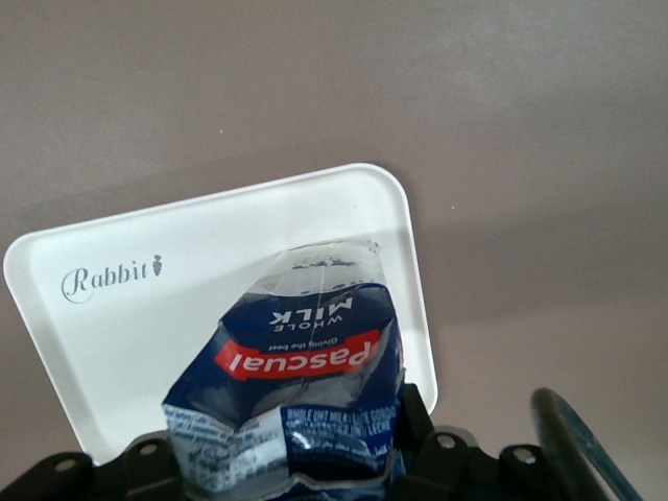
- how far away is the point at column 498, row 62 from the camera in this shot
- 0.264m
- Which sits further from the lens, the point at column 39, row 453 or the point at column 32, row 150?
- the point at column 39, row 453
- The point at column 270, row 341 nearer to the lens than the point at column 397, row 47?
- yes
- How far apart are the point at column 320, row 58 and the point at column 224, row 68 in real space, point to point?
- 0.065m
- For the log: distance between the point at column 39, row 453 and the point at column 498, row 62?
- 0.488m
